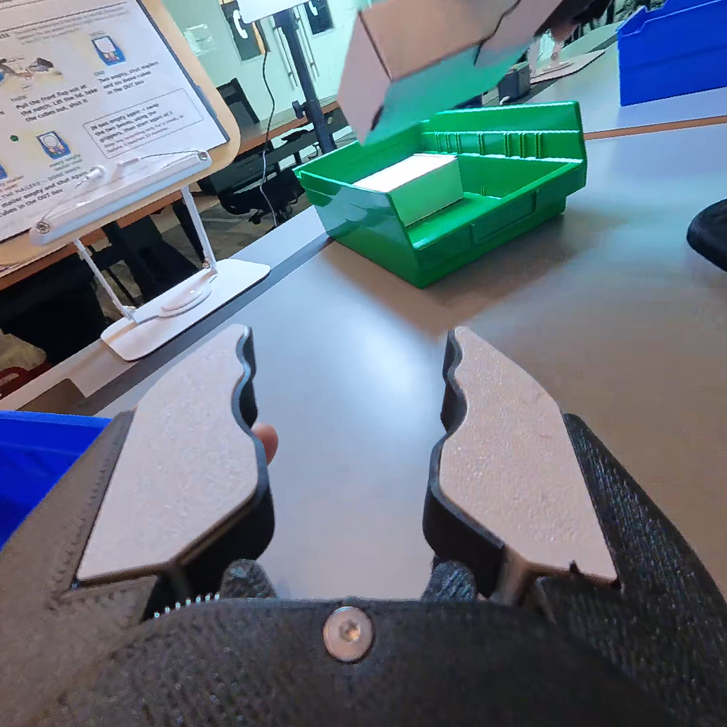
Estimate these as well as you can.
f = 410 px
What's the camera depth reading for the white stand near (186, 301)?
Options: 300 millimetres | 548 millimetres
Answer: 548 millimetres
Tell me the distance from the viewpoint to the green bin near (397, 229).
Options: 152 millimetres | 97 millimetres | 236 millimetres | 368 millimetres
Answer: 368 millimetres
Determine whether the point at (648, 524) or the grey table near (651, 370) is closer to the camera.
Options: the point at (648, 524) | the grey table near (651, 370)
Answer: the point at (648, 524)
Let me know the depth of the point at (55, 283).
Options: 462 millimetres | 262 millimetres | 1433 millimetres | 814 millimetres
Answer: 1433 millimetres
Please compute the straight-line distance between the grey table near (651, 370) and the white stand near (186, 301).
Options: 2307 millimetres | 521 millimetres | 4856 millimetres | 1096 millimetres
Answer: 521 millimetres
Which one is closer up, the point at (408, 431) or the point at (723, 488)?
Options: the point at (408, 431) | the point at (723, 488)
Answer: the point at (723, 488)
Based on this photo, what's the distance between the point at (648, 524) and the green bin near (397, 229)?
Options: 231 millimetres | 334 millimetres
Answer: 334 millimetres
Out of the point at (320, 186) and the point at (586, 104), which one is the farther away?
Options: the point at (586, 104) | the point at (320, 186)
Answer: the point at (586, 104)
